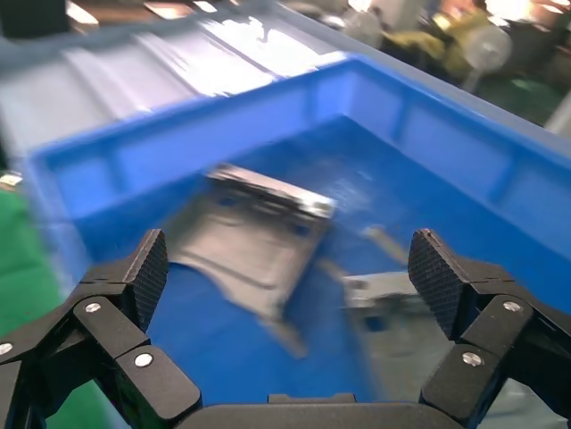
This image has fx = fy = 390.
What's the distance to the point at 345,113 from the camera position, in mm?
Maybe 479 millimeters.
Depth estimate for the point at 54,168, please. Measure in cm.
Looks like 30.3 centimeters.
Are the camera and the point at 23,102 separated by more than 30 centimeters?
yes
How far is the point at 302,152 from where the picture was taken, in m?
Roughly 0.424 meters from the viewpoint.
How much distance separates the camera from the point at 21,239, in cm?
Somewhere near 62.7 centimeters.
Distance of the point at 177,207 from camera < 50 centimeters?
yes
